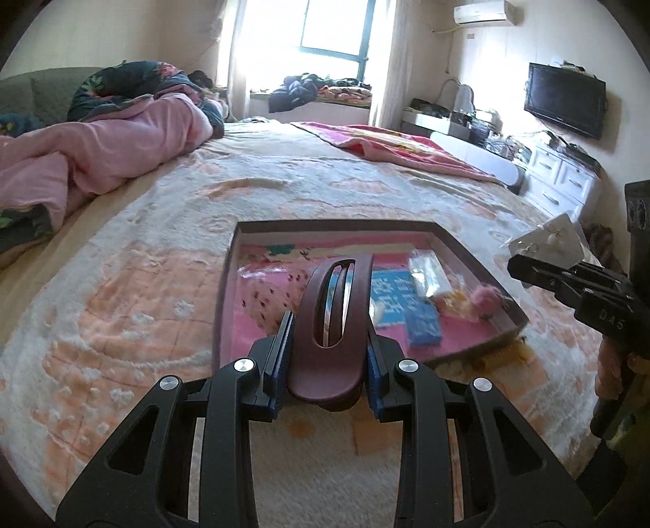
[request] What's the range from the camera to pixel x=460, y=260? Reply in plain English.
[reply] Pixel x=460, y=260 sits 31.6 cm from the camera.
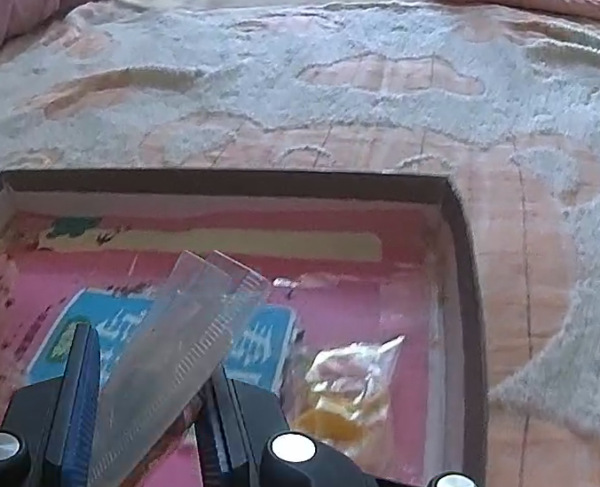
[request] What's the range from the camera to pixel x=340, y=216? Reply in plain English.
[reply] Pixel x=340, y=216 sits 31.9 cm from the camera.
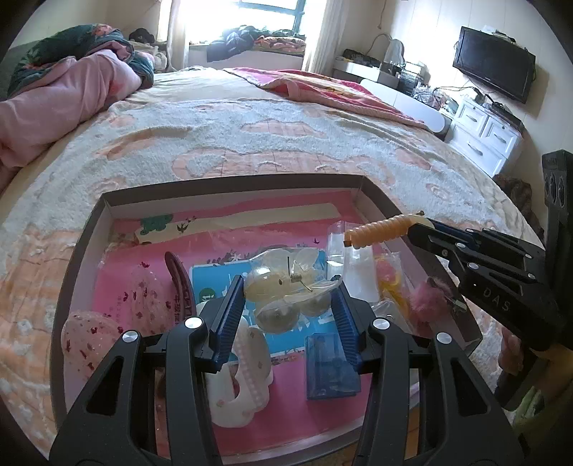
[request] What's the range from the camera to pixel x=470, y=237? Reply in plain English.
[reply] Pixel x=470, y=237 sits 13.0 cm from the camera.
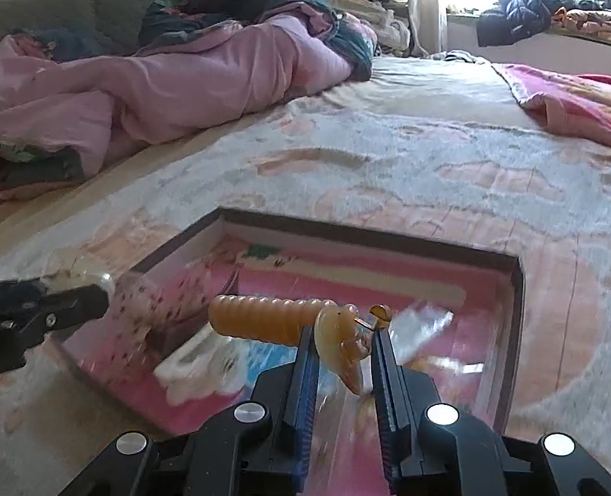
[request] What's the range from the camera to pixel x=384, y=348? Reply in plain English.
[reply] Pixel x=384, y=348 sits 10.1 cm from the camera.
